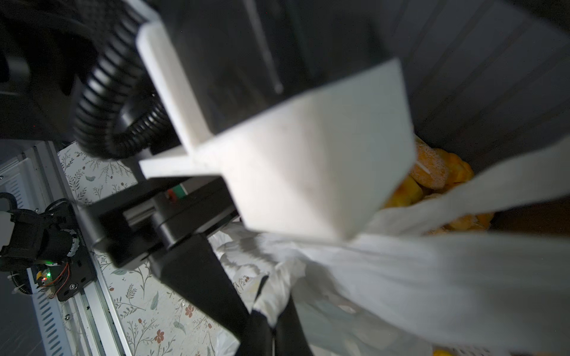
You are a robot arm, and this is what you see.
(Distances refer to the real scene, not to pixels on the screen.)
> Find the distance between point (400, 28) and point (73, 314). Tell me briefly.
Roughly 85.2 centimeters.
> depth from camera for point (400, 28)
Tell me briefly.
Depth: 39.9 centimeters.
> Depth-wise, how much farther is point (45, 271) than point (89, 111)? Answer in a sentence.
Depth difference is 35.4 centimeters.
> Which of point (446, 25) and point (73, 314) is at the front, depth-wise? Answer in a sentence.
The closer one is point (446, 25).
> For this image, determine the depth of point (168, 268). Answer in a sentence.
It's about 7.5 centimeters away.
